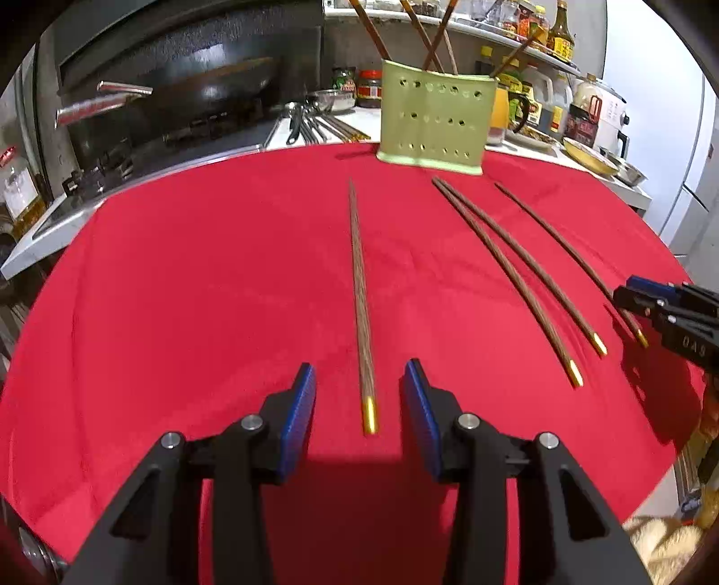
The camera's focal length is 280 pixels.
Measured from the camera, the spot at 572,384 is 13 centimeters away.
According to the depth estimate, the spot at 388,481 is 10 centimeters from the camera.
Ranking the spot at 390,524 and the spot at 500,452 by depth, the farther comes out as the spot at 390,524.
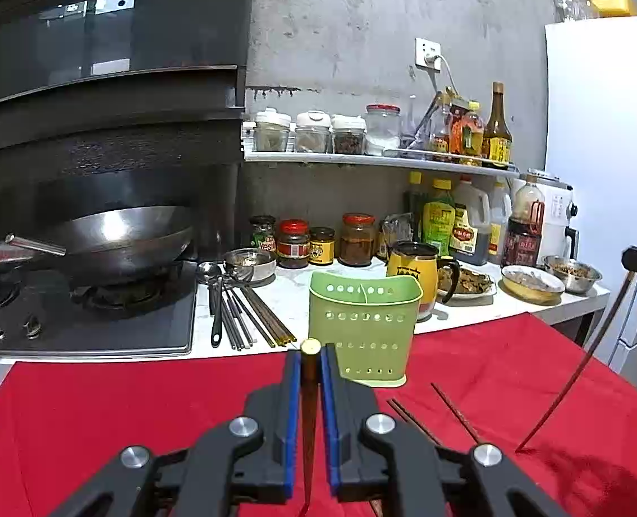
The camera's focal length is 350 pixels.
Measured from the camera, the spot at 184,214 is 73 centimeters away.
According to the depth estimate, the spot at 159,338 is 51 centimeters from the camera.
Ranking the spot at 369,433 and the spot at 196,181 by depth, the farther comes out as the spot at 196,181.
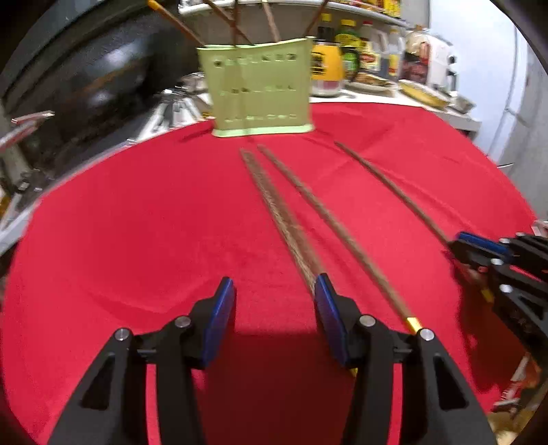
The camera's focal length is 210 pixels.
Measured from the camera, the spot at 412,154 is 23 centimeters away.
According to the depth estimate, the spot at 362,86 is 41 centimeters from the camera.
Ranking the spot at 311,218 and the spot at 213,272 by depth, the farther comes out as the spot at 311,218.
